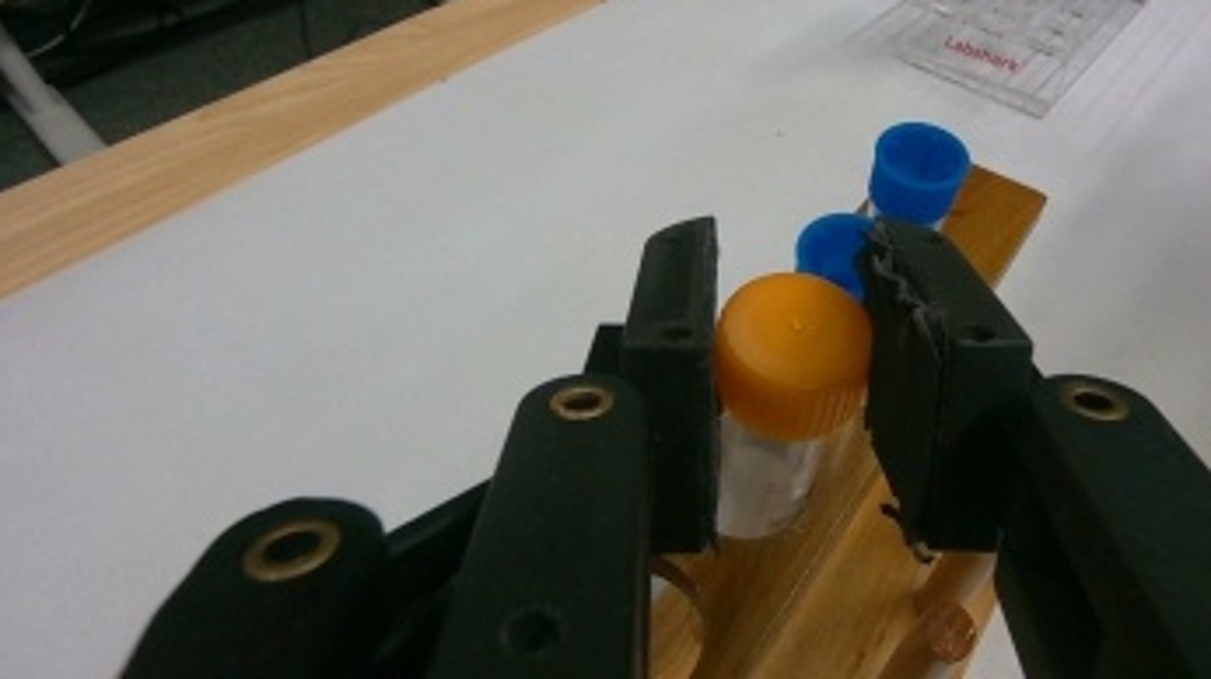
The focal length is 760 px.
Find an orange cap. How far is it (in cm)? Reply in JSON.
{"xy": [796, 323], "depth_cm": 9.1}
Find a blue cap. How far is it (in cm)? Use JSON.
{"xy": [925, 162], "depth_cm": 13.2}
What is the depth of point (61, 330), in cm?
24.9
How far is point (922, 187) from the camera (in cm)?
12.9
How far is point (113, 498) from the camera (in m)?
0.210
